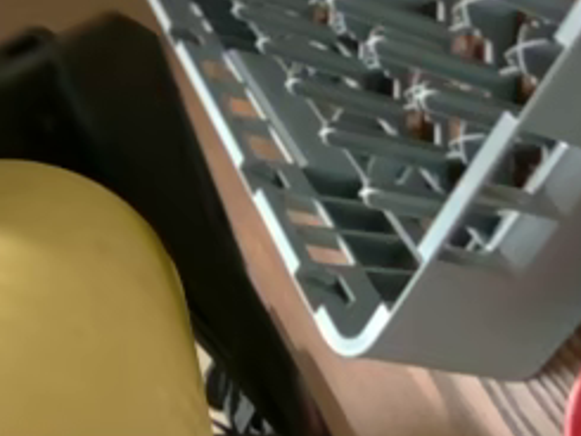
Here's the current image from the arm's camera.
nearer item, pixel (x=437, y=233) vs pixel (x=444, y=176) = pixel (x=437, y=233)
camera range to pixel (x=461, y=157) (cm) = 42.6
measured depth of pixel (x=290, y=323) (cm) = 57.1
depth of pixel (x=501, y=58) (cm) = 41.4
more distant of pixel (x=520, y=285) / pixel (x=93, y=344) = pixel (x=520, y=285)
